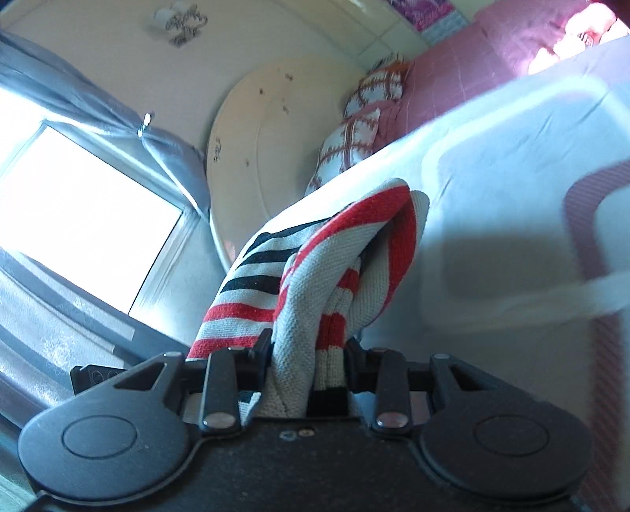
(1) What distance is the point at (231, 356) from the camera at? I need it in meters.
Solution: 0.091
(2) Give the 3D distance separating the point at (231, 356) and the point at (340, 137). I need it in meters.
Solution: 1.158
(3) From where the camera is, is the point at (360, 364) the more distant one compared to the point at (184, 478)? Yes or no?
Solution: yes
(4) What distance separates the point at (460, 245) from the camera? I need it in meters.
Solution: 0.218
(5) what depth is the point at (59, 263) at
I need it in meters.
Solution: 0.820
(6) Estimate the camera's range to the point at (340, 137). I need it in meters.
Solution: 1.095
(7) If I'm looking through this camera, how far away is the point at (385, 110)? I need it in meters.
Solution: 1.188
